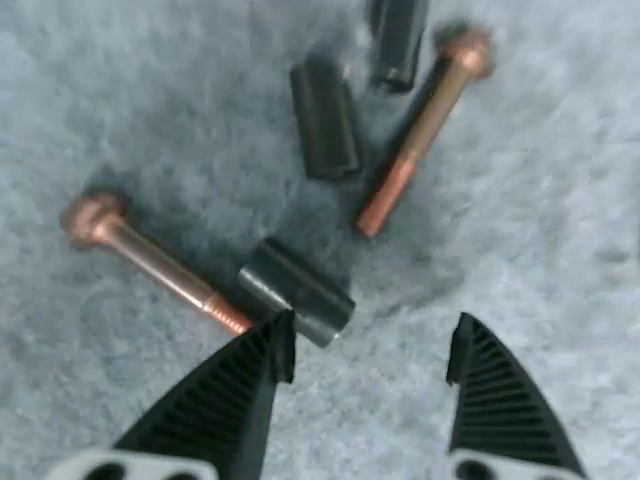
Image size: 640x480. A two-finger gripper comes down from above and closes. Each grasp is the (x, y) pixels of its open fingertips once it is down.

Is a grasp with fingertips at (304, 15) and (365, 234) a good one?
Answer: Yes

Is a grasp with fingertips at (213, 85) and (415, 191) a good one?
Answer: No

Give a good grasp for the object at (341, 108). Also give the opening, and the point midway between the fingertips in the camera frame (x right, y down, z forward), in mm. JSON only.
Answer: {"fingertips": [[308, 19], [337, 240]], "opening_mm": 70, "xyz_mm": [-3, -34, 141]}

